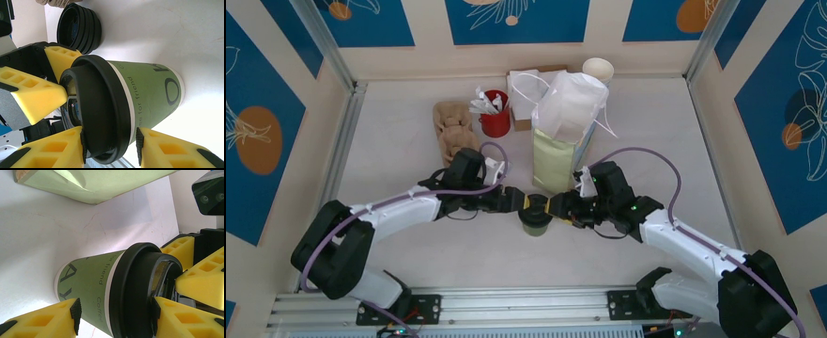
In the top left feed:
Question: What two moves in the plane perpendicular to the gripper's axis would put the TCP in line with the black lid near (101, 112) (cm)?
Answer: left 0.7, up 1.7

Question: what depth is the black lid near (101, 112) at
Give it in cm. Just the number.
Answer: 8.7

